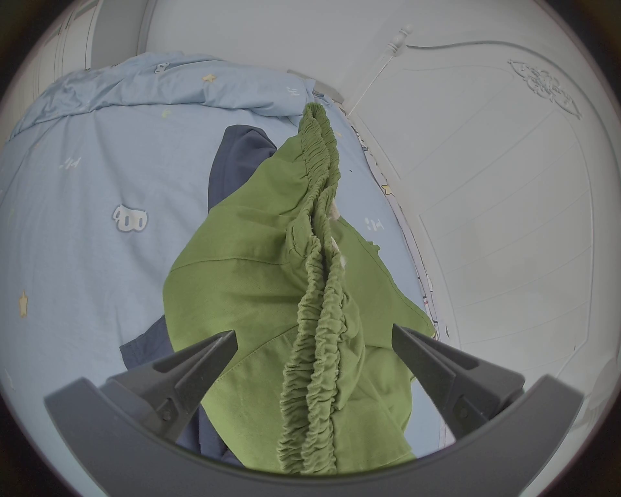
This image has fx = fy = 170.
Along the viewing direction, how far away is the surface at 264,282?
Answer:
12.1 centimetres
Tell me the distance between the camera and the surface at 435,296.
Answer:
33.5 centimetres
How much extra depth does the surface at 164,335 have over the surface at 177,315?
Answer:
2.5 centimetres
which of the surface at 200,127 and the surface at 272,198 does the camera see from farther away
Answer:
The surface at 200,127
